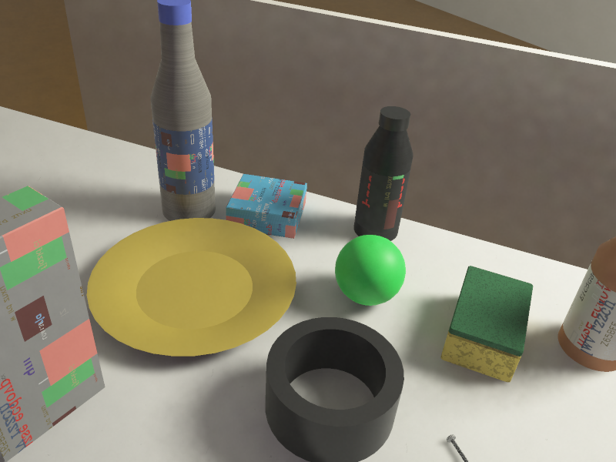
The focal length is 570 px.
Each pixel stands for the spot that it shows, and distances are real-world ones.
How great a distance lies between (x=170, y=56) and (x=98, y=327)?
0.844 feet

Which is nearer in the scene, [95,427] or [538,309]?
[95,427]

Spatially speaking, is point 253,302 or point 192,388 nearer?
point 192,388

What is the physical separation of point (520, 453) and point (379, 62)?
633 mm

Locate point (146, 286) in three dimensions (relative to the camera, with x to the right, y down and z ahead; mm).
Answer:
(-154, 53, 548)

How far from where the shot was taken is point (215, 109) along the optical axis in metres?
1.06

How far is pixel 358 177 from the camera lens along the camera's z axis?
1.03 meters

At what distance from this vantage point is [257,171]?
110.6 cm

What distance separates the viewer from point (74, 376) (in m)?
0.42

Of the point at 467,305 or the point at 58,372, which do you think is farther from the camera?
the point at 467,305

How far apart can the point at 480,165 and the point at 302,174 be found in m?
0.32

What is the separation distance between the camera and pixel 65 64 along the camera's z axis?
104.71 inches

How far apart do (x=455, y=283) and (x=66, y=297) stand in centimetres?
37.2

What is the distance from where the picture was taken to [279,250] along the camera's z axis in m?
0.59

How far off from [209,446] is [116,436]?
0.07 m

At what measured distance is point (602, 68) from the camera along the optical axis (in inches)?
30.77

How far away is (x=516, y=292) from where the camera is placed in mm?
522

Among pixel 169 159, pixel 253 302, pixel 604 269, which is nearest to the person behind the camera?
pixel 604 269

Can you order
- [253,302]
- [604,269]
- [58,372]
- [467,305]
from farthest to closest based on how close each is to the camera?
1. [253,302]
2. [467,305]
3. [604,269]
4. [58,372]

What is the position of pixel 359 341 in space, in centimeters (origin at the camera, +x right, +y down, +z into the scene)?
(4.2, 8.8, 45.9)

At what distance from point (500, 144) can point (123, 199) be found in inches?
22.44

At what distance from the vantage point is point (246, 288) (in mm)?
555

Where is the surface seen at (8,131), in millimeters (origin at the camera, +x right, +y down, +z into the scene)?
(-406, -135, 780)
